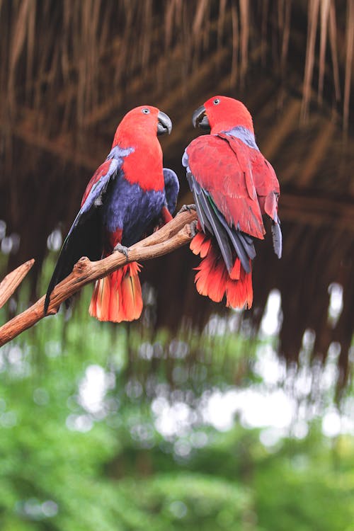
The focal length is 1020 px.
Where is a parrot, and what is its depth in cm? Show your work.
Pixel: (122, 212)
Edges: (93, 316), (152, 107)
Size in the image = √((152 - 93)² + (316 - 107)²) = 217 px
Physical size ≈ 33.0 cm
Distance = focal length × physical size / size in the image = 1020 × 33.0 / 217 = 155.1 cm
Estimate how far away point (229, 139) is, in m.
1.451
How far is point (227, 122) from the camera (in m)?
1.509
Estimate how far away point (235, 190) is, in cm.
139.0
